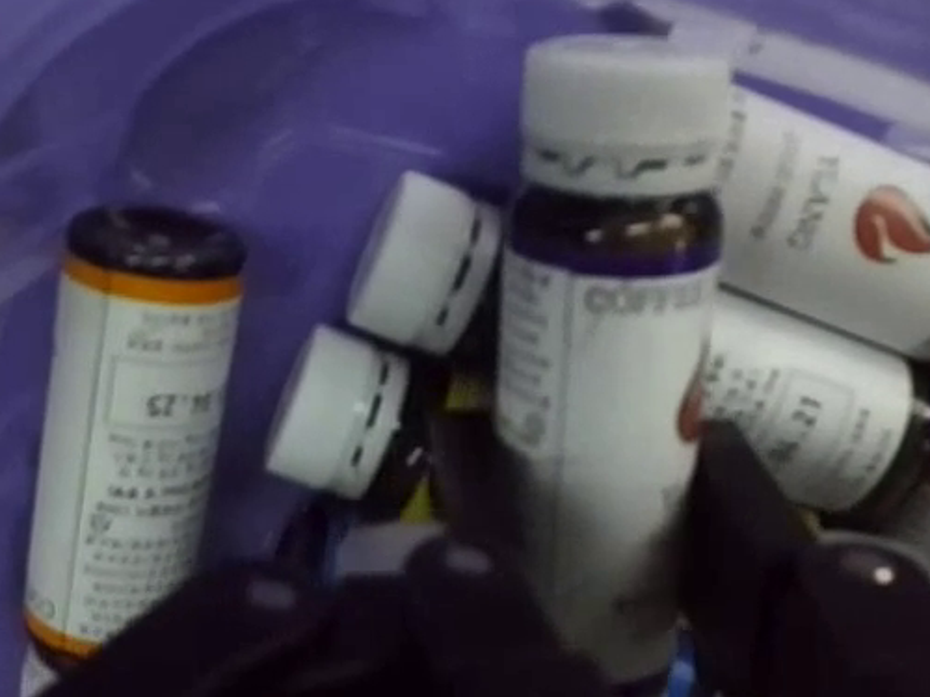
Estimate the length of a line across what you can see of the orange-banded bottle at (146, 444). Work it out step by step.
Real span: about 2.3 cm
Edge pixels: (42, 431), (216, 453)
Span in the image = sqrt((216 - 42)^2 + (453 - 431)^2) = 175 px
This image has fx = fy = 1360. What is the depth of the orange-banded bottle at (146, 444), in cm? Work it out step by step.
Distance from the camera = focal length * real span / span in the image = 1360 * 2.3 / 175 = 17.9 cm
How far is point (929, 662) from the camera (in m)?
0.10
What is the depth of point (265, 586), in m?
0.12
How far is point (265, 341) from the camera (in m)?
0.20
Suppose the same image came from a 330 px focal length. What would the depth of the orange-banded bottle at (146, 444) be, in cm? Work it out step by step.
Distance from the camera = focal length * real span / span in the image = 330 * 2.3 / 175 = 4.3 cm
